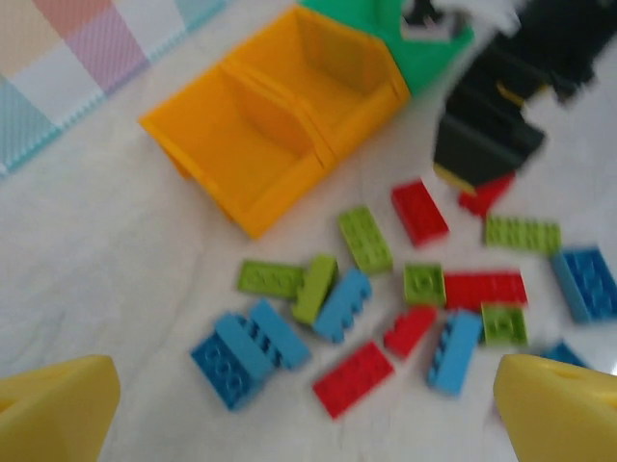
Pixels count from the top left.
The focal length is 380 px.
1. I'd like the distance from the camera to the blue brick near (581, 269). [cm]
31.8 cm
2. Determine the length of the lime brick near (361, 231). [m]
0.065 m
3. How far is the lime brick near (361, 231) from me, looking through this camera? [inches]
13.9 in
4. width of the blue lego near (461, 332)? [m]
0.026 m
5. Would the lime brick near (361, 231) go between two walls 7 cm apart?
Yep
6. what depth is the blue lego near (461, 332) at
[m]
0.296 m
